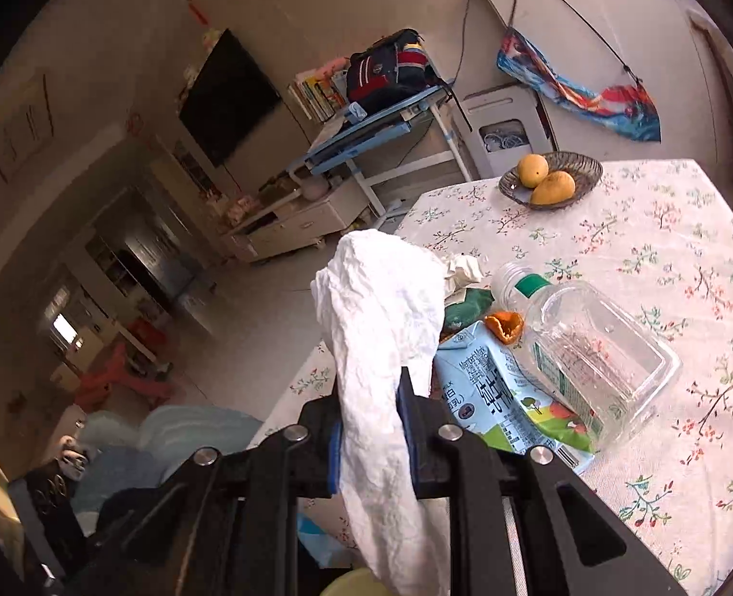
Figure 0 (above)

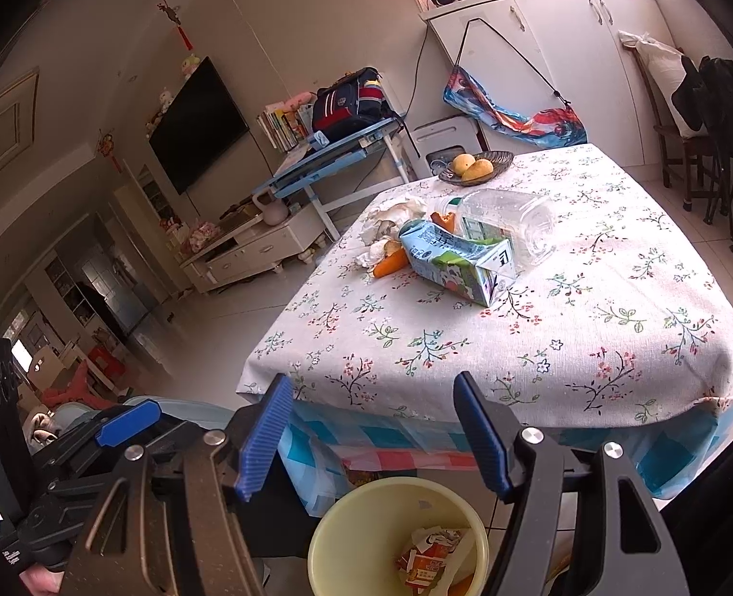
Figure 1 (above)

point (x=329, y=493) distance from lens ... 39.1cm
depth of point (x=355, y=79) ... 104.2cm
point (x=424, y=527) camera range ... 40.8cm
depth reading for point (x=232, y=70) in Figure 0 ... 138.2cm
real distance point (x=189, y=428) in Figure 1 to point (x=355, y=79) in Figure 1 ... 138.0cm
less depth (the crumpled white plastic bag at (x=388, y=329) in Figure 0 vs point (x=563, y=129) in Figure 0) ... The crumpled white plastic bag at (x=388, y=329) in Figure 0
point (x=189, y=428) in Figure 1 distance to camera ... 12.5cm
